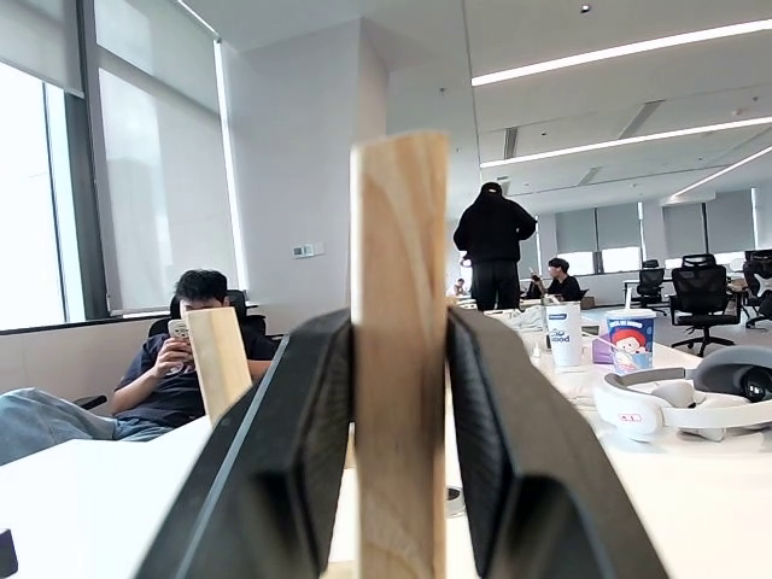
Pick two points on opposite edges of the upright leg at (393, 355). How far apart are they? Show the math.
Real size ~ 2.1 cm
Edge pixels: (355, 355), (444, 355)
Size in pixels = 444 - 355 = 89 px
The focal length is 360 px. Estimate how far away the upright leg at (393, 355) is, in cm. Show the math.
Depth = focal length * real size / size in pixels = 360 * 2.1 / 89 = 8.5 cm
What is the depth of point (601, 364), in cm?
95.9
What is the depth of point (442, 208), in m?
0.084
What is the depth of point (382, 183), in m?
0.083
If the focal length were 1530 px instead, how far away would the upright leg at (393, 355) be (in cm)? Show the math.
Depth = focal length * real size / size in pixels = 1530 * 2.1 / 89 = 36.1 cm
